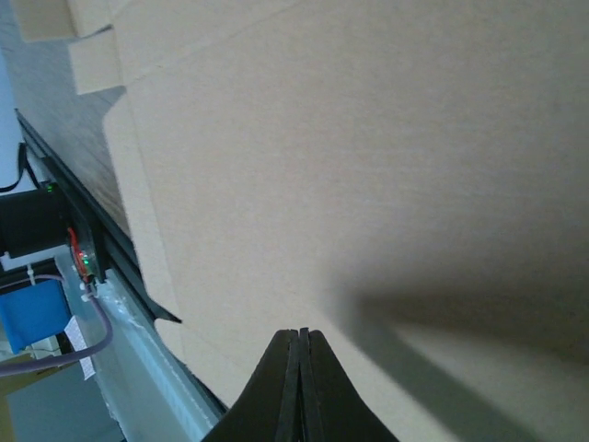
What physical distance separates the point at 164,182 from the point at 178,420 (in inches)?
8.59

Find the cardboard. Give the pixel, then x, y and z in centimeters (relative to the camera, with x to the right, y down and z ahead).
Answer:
(323,137), at (0.8, -2.1, 9.2)

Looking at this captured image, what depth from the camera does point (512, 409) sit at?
2.88 inches

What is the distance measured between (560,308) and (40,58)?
41.2 centimetres

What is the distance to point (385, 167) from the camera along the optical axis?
0.263ft

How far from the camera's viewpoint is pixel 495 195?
0.211 feet

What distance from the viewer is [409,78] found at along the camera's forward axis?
70 millimetres

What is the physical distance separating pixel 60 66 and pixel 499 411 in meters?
0.338

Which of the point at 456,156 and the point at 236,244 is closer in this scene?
the point at 456,156

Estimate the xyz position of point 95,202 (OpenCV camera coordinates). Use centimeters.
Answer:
(-17.4, -1.7, 31.4)

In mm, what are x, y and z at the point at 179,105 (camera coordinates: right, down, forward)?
(-46, -47, 145)

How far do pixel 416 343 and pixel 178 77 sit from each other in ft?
0.410

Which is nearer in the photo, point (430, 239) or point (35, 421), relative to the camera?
point (430, 239)

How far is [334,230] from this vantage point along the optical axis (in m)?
0.098

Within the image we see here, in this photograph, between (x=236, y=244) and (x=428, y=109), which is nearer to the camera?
(x=428, y=109)

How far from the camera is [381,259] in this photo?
0.289ft

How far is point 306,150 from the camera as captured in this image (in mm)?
97

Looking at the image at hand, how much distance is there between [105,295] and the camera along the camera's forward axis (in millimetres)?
366
